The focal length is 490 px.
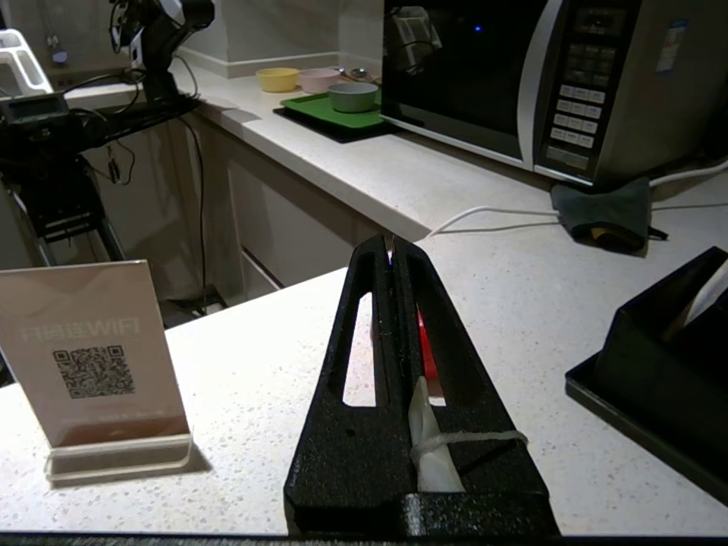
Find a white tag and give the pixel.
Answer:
(431, 447)

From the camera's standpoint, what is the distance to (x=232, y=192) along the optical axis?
1.391m

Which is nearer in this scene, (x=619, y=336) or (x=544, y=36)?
(x=619, y=336)

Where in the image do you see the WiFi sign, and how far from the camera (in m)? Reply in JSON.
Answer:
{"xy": [84, 364], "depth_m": 0.317}

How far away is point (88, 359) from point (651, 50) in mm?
712

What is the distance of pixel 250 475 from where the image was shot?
13.64 inches

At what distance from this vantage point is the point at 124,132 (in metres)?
1.295

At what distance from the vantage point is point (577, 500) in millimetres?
336

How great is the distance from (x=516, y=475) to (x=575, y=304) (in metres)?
0.494

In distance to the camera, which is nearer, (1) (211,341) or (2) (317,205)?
(1) (211,341)

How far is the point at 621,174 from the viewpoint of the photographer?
72.5cm

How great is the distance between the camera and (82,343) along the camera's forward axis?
0.309 meters

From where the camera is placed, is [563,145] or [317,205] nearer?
[563,145]

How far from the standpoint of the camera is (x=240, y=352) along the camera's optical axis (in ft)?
1.489

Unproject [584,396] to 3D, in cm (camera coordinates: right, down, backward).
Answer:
(17.5, 9.8, -39.9)

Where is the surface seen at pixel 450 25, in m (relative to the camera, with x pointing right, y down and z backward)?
(0.139, -0.401, -0.808)

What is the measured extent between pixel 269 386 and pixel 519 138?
548 mm

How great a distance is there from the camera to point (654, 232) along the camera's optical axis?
25.85 inches

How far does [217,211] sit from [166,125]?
1.180 ft
